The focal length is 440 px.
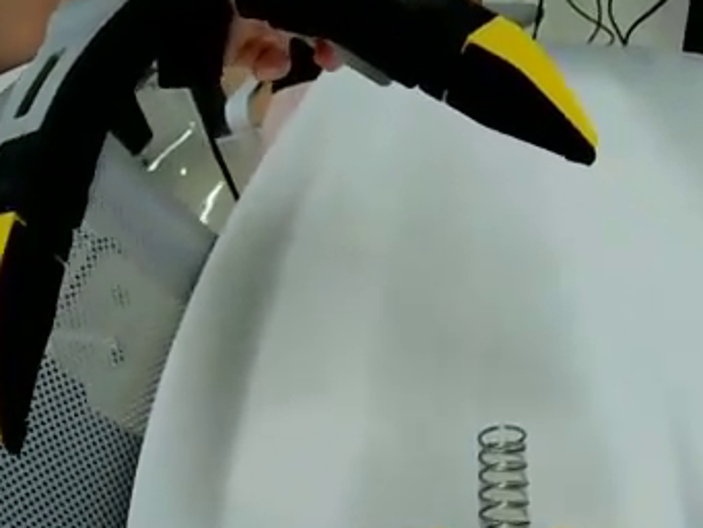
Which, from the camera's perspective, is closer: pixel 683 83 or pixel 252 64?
pixel 252 64

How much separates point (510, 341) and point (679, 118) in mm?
239

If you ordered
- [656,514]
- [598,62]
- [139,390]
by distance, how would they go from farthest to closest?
1. [598,62]
2. [139,390]
3. [656,514]

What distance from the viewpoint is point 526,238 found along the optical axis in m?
0.188

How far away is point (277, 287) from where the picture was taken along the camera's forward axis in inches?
8.35

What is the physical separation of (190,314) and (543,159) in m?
0.211

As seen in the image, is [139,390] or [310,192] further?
[310,192]

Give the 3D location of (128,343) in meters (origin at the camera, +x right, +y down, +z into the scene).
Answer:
(-0.126, 0.036, 0.218)

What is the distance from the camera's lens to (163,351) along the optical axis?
0.229m

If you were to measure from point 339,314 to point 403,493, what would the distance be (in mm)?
83

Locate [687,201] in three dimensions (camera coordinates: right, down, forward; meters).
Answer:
(0.172, -0.042, 0.180)

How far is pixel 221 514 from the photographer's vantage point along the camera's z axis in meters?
0.138

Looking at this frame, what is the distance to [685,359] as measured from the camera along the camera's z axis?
12.3 cm

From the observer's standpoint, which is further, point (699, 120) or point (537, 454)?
point (699, 120)

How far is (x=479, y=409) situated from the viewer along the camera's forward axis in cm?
13.7

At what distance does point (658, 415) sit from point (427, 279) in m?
0.109

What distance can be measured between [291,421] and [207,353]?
6.3 cm

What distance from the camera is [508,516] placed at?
4.19 inches

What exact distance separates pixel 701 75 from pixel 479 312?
0.373m

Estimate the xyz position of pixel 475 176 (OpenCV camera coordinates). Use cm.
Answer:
(6.6, -5.0, 23.3)

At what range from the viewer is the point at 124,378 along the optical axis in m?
0.209

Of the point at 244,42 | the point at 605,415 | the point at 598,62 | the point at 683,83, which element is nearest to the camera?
the point at 605,415

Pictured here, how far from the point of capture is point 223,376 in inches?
7.22
